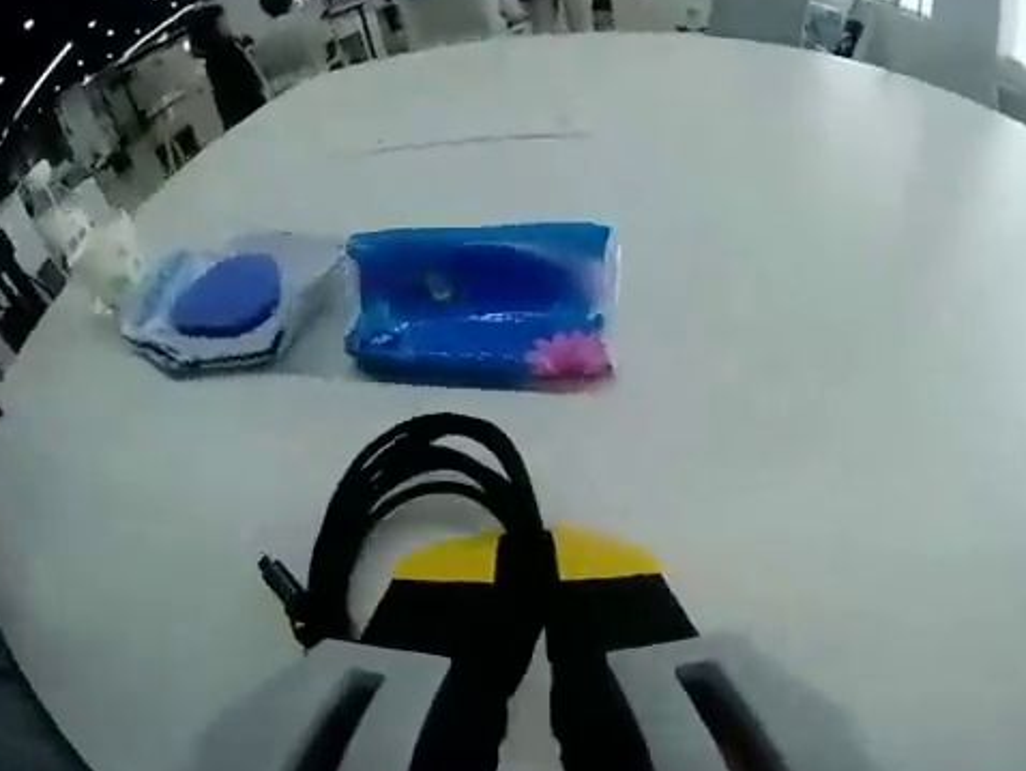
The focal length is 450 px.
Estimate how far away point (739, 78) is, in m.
0.496
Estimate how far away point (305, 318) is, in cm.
24.7
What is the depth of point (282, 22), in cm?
212.7
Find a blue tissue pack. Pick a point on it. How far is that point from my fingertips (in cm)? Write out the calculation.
Where the fingertips would meet: pixel (561, 526), depth ~ 12.8 cm
Blue tissue pack: pixel (464, 306), depth ~ 21.6 cm
Forward = object depth - fingertip depth = 21.6 - 12.8 = 8.8 cm
Right of the fingertips ~ -3.9 cm
Down from the fingertips ~ -7.2 cm
Straight-line distance = sqrt(forward**2 + right**2 + down**2) = sqrt(8.8**2 + (-3.9)**2 + (-7.2)**2) = 12.0 cm
